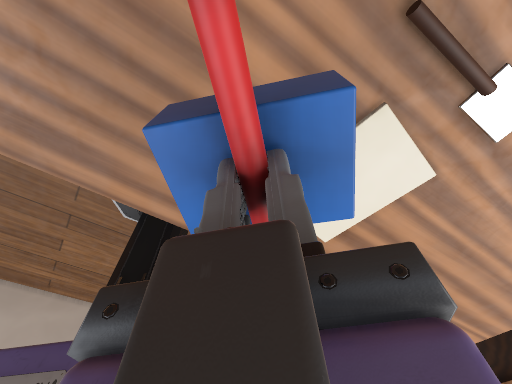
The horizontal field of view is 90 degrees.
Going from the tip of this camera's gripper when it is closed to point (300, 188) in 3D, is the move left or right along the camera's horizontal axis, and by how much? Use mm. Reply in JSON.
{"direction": "right", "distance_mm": 20}

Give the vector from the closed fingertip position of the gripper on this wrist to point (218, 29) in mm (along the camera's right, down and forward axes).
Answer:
(-14, -50, -61)

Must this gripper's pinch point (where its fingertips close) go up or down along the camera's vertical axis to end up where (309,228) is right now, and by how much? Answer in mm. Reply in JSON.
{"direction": "down", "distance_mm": 25}

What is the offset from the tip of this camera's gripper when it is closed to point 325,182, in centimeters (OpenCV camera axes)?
(4.4, 0.6, 0.4)

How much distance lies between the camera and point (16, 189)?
1.42 m

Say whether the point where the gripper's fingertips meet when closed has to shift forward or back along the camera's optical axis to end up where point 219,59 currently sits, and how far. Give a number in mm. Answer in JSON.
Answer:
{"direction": "back", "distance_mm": 55}

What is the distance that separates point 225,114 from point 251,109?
12mm

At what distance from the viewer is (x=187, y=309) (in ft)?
0.14

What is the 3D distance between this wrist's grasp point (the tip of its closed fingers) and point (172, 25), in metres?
0.21

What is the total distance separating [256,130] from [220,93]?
0.02m

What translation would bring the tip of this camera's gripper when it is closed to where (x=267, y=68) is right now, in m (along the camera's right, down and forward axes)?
(0.013, -0.127, 0.129)

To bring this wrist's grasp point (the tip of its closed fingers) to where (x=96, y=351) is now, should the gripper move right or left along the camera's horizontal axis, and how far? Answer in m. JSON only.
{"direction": "left", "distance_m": 0.040}

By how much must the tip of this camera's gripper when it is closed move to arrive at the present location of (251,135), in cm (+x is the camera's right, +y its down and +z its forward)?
(-0.2, -1.5, -3.5)

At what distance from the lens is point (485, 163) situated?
0.37 meters

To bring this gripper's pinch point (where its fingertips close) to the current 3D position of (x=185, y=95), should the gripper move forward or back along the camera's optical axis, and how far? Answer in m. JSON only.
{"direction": "forward", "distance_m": 0.145}

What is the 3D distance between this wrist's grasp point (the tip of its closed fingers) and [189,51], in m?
0.20

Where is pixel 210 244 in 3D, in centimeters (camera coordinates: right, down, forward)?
(-1.0, 1.1, 5.4)

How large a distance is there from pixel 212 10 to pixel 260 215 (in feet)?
0.33

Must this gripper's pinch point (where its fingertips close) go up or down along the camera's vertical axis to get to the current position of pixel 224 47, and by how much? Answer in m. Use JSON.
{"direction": "up", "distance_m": 0.045}

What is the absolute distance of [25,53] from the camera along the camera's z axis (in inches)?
10.76
